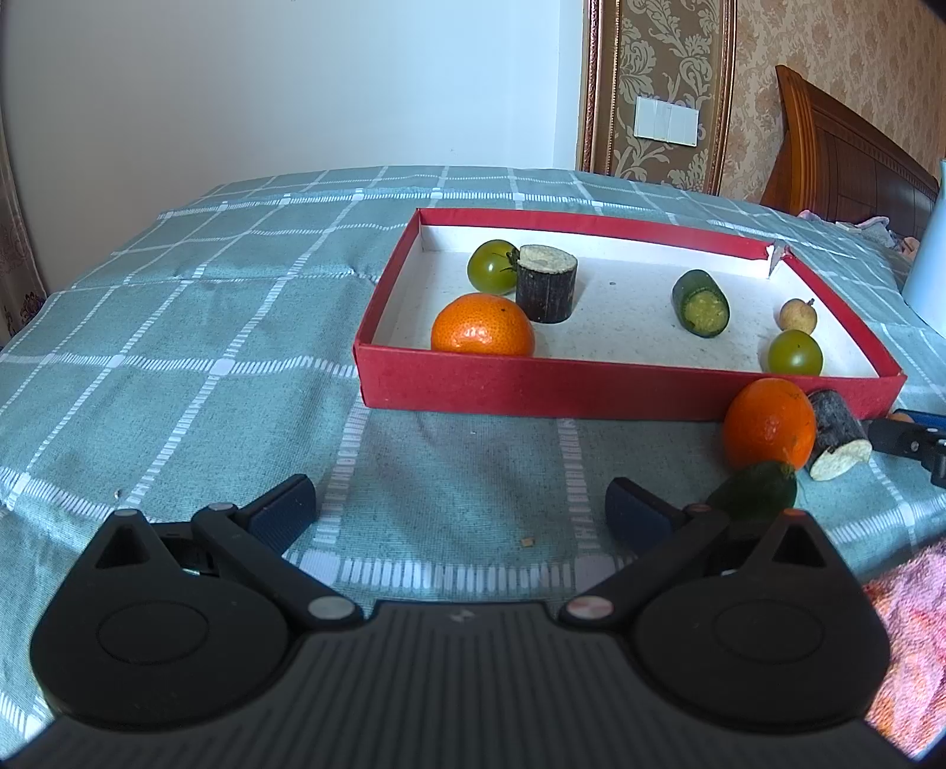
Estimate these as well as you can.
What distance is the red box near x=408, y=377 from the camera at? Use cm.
17.2 cm
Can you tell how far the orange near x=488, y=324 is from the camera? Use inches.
6.7 in
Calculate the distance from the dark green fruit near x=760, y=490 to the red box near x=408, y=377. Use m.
0.136 m
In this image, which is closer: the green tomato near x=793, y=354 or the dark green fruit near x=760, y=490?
The dark green fruit
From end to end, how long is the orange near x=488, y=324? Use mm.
39 mm
